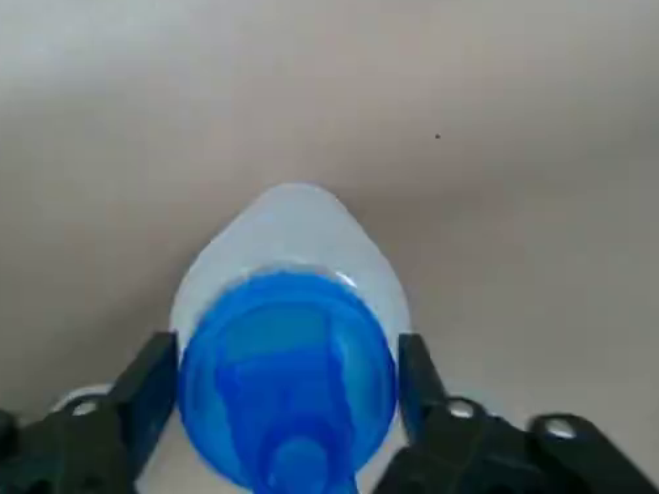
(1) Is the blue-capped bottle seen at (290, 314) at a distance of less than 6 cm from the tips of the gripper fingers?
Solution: Yes.
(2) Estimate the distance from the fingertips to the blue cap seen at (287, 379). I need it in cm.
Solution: 3.2 cm.
